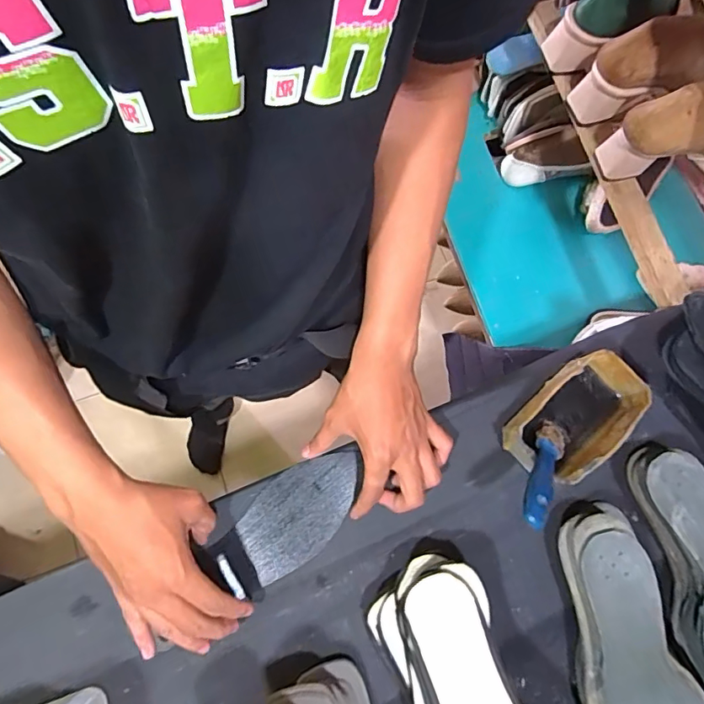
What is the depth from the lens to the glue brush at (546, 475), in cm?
42.3
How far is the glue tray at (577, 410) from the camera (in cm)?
48.3
